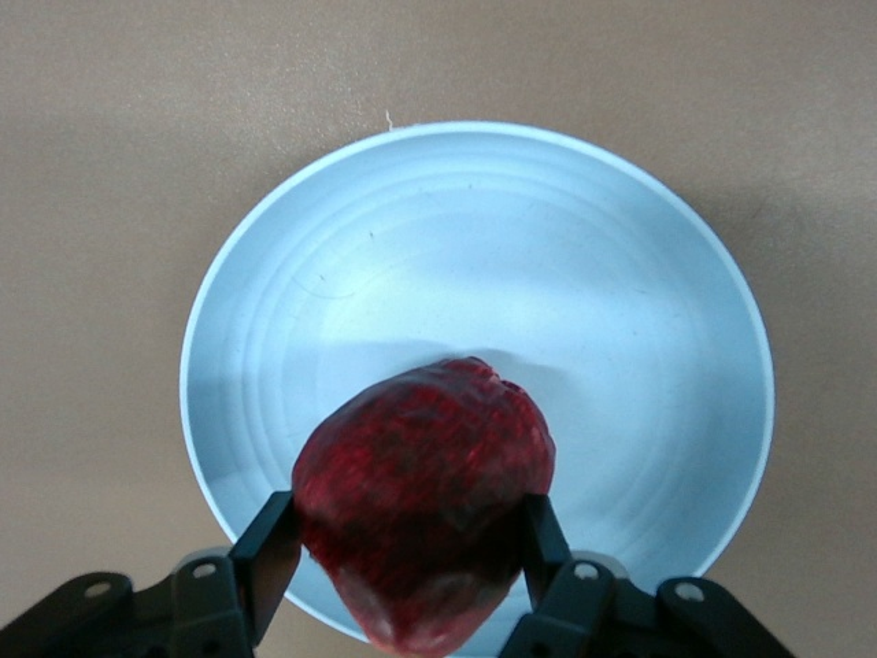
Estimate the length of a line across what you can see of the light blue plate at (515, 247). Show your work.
Physical size ≈ 18.9 cm
Opposite edges: (193, 310), (772, 379)
Size in pixels = √((772 − 193)² + (379 − 310)²) = 583 px
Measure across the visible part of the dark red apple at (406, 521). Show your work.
Physical size ≈ 7.1 cm
Opposite edges: (329, 575), (546, 426)
Size in pixels = √((546 − 329)² + (575 − 426)²) = 263 px
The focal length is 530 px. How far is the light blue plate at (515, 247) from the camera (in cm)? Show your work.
Distance from the camera = focal length × physical size ÷ size in pixels = 530 × 18.9 ÷ 583 = 17.2 cm
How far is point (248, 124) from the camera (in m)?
0.183
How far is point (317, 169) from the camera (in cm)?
16.4
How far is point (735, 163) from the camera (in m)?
0.175
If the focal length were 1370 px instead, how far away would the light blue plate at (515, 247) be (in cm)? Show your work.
Distance from the camera = focal length × physical size ÷ size in pixels = 1370 × 18.9 ÷ 583 = 44.4 cm
